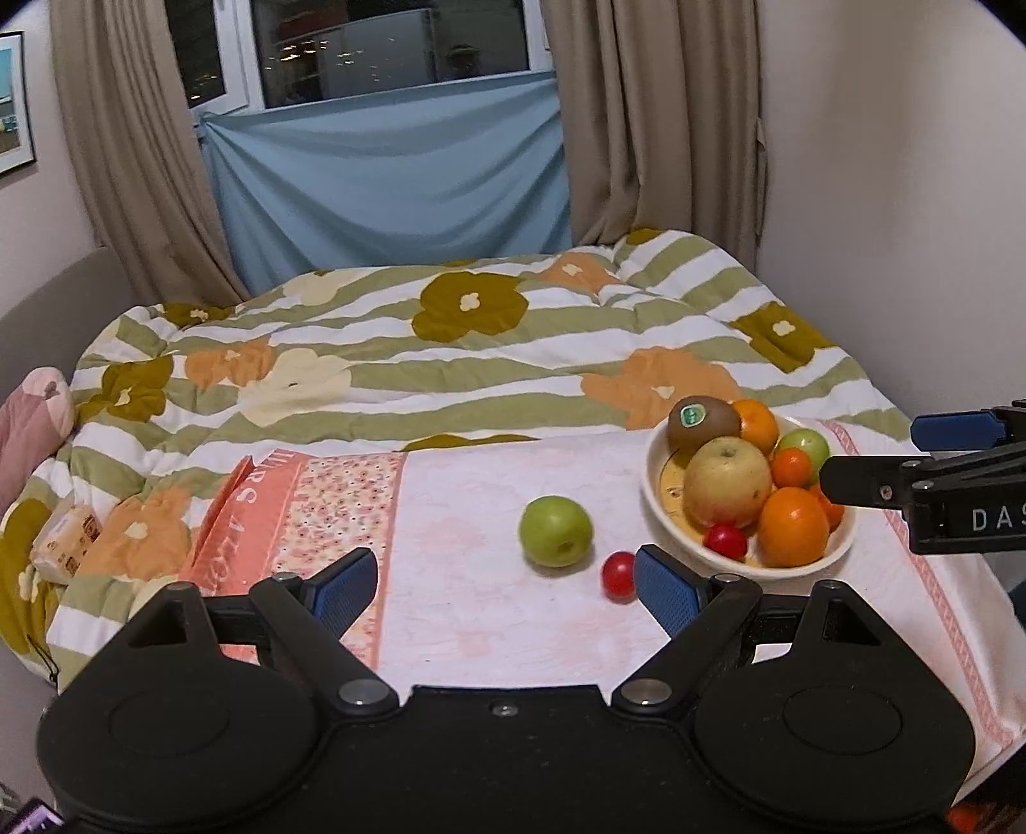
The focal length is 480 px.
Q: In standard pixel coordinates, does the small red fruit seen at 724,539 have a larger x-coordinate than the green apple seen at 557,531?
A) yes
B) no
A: A) yes
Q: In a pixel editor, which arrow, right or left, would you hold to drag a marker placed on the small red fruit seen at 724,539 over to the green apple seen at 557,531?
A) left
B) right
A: A) left
